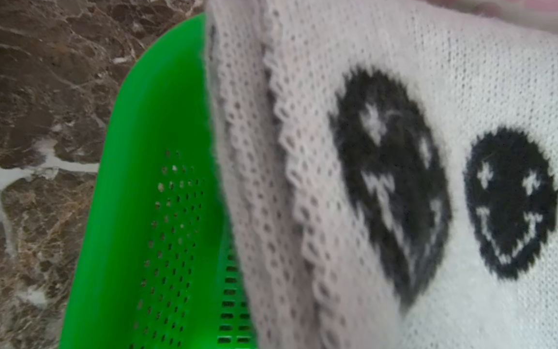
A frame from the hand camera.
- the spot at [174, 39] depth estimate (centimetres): 14.5
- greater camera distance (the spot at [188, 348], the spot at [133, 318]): spot at [188, 348]
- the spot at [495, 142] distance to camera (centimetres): 12.8
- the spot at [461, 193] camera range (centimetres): 12.2
